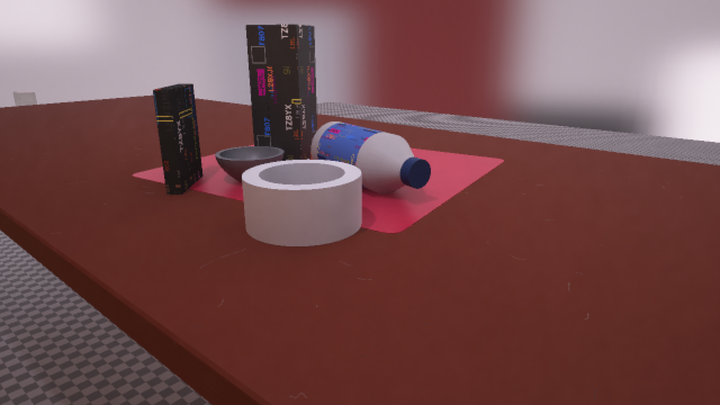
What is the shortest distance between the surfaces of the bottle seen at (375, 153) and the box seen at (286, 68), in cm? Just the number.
1.7
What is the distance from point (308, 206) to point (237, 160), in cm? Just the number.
18.9
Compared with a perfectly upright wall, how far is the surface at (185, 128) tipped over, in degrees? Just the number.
0
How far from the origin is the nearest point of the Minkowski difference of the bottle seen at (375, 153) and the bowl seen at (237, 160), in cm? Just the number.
3.3
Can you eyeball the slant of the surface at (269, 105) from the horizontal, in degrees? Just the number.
90
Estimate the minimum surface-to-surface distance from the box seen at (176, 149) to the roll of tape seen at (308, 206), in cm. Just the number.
11.6
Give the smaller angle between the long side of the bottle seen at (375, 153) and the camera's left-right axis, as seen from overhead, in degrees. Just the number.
55
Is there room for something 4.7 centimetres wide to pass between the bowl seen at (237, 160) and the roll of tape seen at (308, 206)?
yes
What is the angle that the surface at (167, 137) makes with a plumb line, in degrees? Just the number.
0
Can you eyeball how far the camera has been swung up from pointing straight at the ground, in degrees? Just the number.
72
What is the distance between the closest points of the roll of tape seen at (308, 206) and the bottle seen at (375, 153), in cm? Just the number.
4.0
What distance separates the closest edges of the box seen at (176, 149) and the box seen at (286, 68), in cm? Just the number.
6.6
